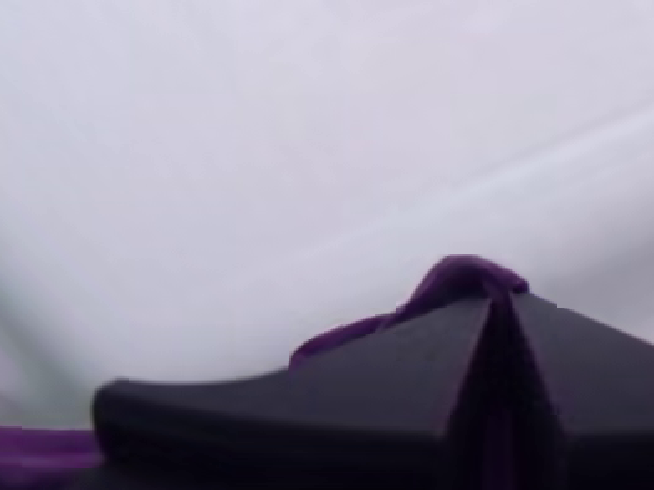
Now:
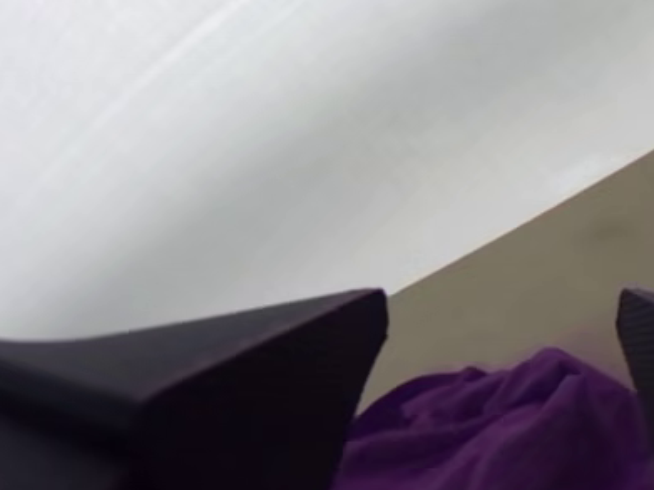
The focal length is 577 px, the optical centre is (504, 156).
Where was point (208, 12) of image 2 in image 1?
[491, 211]
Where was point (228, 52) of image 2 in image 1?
[497, 239]
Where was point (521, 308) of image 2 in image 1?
out of view
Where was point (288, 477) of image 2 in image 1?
on the gripper
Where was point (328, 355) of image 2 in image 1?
on the gripper
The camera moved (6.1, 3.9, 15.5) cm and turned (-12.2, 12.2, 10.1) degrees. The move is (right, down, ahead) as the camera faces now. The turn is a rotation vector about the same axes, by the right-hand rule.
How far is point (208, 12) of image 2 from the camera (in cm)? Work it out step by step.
In image 1: (491, 211)
Lens distortion: too large to triangulate
Depth ≈ 29.0 cm
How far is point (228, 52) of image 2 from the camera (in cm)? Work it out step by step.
In image 1: (497, 239)
Lens distortion: too large to triangulate
Depth ≈ 31.0 cm
